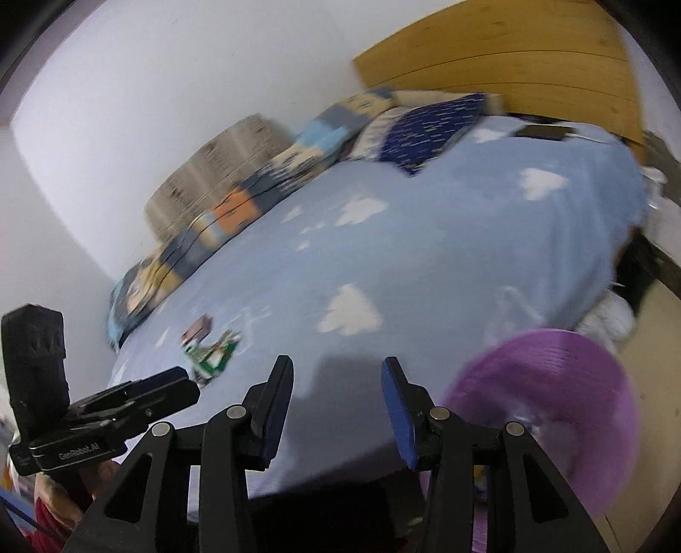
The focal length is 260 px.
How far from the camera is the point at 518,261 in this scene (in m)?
0.27

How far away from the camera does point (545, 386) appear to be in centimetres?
18.3

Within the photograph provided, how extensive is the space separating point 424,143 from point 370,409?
61.9 centimetres

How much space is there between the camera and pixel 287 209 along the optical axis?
86.2cm

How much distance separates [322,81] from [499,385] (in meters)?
1.50

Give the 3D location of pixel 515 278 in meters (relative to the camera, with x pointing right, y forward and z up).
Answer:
(0.219, 0.264, 0.019)

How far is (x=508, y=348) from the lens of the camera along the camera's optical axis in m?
0.21

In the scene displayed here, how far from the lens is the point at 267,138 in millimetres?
997

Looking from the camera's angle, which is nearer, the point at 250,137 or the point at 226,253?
the point at 226,253

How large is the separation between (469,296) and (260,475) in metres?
0.34

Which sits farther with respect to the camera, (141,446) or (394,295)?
(394,295)

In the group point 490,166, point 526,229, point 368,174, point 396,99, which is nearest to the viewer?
point 526,229

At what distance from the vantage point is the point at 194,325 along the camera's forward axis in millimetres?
561

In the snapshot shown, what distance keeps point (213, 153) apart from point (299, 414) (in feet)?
3.98

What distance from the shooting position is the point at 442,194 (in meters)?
0.44

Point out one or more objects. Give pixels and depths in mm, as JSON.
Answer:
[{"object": "wrapper", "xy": [215, 353], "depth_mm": 440}, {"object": "packet", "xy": [198, 330], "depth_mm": 534}, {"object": "white wall", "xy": [149, 106], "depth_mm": 825}]

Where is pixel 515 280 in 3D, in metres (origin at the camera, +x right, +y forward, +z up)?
(0.218, 0.264, 0.016)

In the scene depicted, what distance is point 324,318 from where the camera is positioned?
0.38 metres
